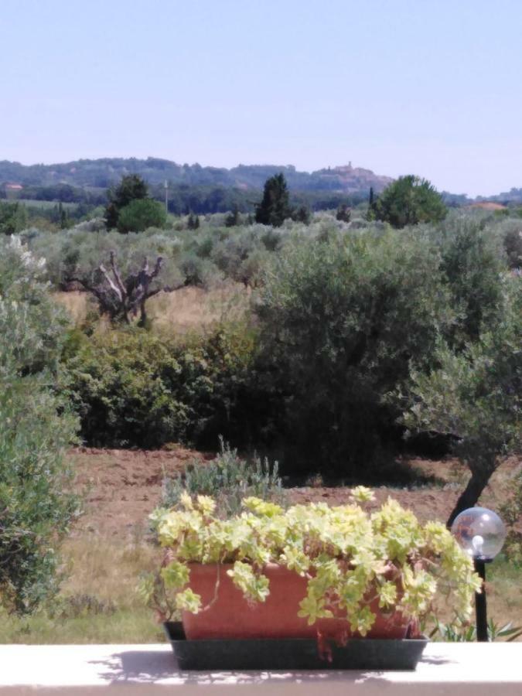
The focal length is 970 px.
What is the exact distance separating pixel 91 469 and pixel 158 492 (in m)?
1.67

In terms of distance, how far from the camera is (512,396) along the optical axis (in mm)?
9273

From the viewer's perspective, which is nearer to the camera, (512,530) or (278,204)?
(512,530)

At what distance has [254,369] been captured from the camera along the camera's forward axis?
15.9 metres

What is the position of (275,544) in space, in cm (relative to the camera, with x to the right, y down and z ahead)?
(4, 55, 269)

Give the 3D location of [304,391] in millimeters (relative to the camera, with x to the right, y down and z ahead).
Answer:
(669, 675, 14969)

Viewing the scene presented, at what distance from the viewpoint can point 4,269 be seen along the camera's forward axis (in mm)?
12188

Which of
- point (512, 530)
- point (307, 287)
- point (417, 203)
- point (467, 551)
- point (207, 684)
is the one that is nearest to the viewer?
point (207, 684)

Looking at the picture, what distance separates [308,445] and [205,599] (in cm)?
1279

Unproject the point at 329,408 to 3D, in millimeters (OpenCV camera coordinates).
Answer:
(1053, 940, 15000)

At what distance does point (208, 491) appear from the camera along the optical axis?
1021cm

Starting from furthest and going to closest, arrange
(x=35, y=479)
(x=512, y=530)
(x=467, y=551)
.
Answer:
1. (x=512, y=530)
2. (x=35, y=479)
3. (x=467, y=551)

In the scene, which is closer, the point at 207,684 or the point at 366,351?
the point at 207,684

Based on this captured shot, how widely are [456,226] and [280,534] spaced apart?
13844 mm

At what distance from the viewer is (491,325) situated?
14.2 metres

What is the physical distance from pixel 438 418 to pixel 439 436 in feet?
19.4

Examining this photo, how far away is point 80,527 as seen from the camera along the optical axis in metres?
9.80

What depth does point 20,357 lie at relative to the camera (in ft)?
26.9

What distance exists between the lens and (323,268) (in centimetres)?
1420

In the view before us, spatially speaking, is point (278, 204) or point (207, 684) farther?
point (278, 204)

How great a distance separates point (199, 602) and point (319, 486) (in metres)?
11.5

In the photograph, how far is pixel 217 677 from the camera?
246 cm

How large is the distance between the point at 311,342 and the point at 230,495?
4989mm
